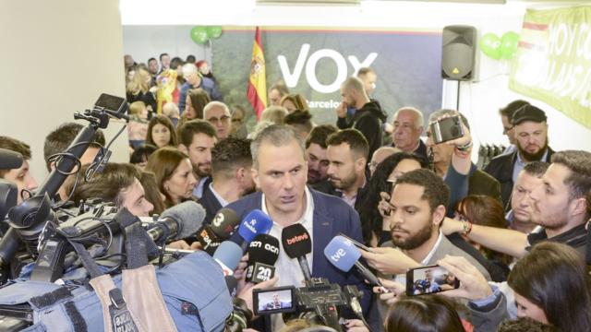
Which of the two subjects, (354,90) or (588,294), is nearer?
(588,294)

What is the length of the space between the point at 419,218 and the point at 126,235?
1.50 meters

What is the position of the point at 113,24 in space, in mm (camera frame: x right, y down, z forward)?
(-1186, -922, 4258)

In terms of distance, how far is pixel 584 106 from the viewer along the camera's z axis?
665 centimetres

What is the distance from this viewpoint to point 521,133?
4.43m

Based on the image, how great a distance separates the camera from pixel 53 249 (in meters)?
1.16

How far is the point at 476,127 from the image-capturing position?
10750 mm

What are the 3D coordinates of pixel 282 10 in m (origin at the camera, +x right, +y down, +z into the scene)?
(-0.22, -2.58, 10.84)

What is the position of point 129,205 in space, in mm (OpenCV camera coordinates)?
(-635, 150, 2508)

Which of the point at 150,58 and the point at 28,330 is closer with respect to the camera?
the point at 28,330

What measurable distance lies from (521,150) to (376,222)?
64.6 inches

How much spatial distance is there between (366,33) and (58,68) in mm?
7841

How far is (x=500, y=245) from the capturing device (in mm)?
2646

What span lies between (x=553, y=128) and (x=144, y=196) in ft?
22.0

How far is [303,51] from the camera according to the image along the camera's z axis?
10.8 m

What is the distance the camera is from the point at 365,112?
643 cm

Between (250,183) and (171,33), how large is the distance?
788 centimetres

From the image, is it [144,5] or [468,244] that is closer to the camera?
[468,244]

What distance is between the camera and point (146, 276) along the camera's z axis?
1.18 m

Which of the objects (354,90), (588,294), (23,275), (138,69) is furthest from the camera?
(138,69)

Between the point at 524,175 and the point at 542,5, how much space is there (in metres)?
5.61

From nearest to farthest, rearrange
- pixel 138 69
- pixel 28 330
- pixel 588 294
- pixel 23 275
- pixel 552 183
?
1. pixel 28 330
2. pixel 23 275
3. pixel 588 294
4. pixel 552 183
5. pixel 138 69

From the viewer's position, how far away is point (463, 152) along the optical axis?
3334 millimetres
